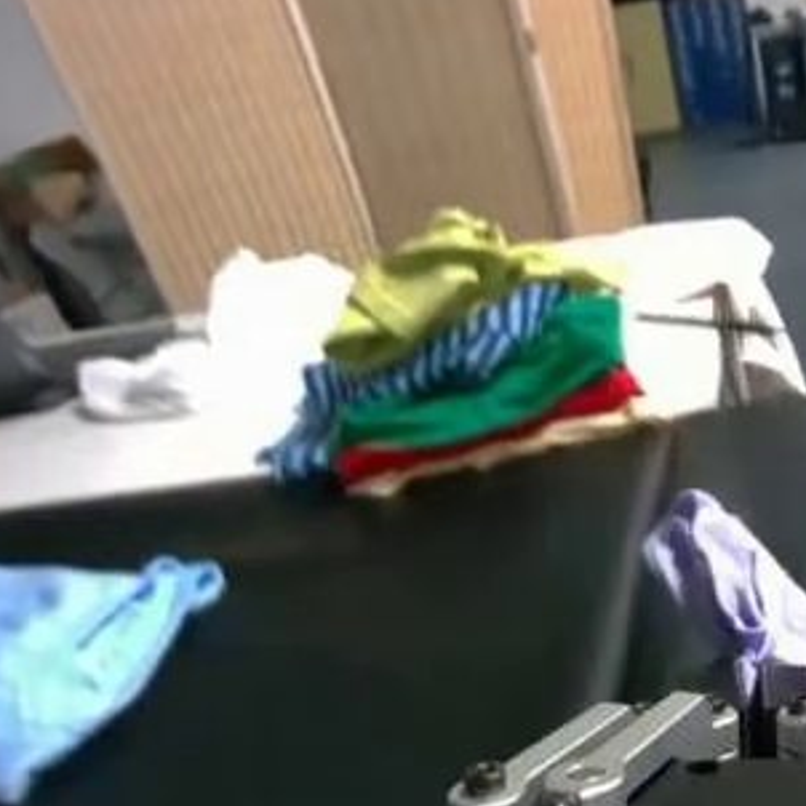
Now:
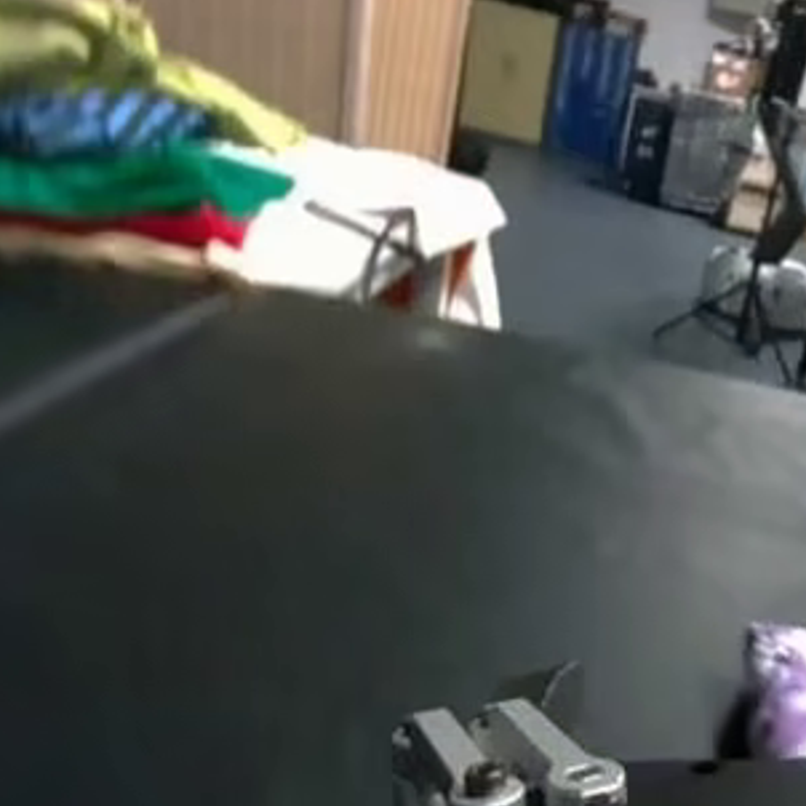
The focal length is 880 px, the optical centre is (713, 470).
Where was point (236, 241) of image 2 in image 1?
[637, 387]
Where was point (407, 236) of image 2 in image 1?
[725, 309]
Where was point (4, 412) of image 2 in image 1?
[621, 631]
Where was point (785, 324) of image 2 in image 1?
out of view
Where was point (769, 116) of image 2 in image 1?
out of view
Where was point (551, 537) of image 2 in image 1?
out of view
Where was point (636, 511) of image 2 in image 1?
out of view
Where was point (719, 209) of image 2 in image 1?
out of view
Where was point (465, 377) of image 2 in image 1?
out of view
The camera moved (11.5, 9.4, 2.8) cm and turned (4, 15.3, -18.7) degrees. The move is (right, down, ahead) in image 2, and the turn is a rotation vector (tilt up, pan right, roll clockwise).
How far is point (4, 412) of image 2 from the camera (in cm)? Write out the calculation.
Same point in image 1: (621, 631)
Lens distortion: too large to triangulate
Estimated depth ≈ 36.1 cm
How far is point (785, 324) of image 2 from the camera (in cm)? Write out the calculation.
Same point in image 1: out of view, so can't triangulate
Estimated depth ≈ 374.4 cm
